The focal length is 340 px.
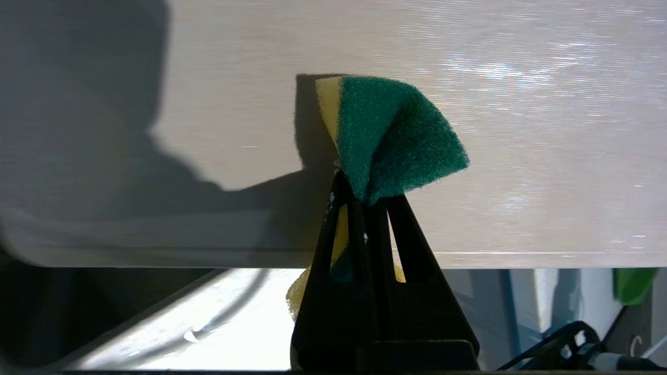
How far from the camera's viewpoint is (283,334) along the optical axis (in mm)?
255

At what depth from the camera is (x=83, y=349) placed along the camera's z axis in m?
0.193

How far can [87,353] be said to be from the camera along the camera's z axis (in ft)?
0.624

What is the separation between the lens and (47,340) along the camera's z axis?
187 millimetres
